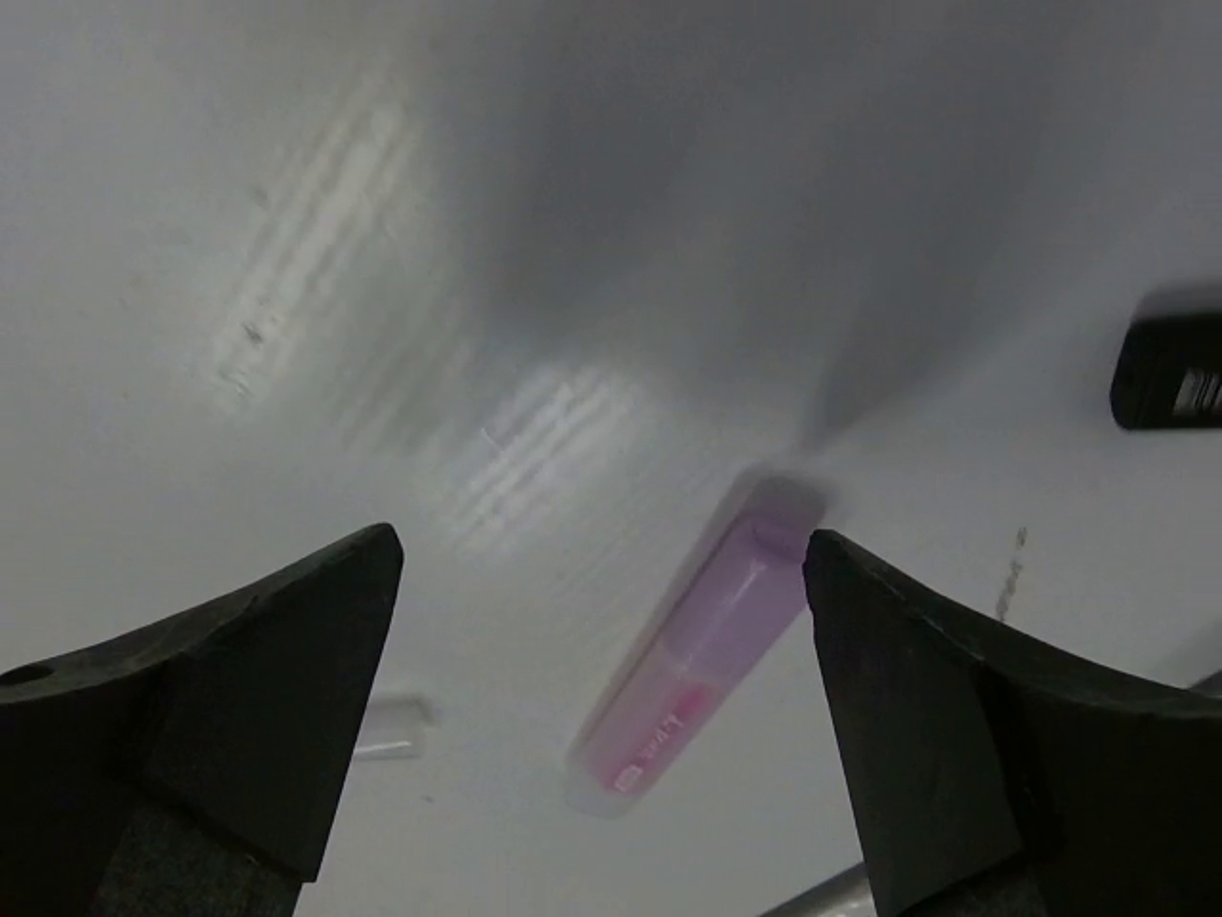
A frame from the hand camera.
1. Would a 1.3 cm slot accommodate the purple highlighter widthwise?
No
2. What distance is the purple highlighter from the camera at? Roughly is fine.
18 cm
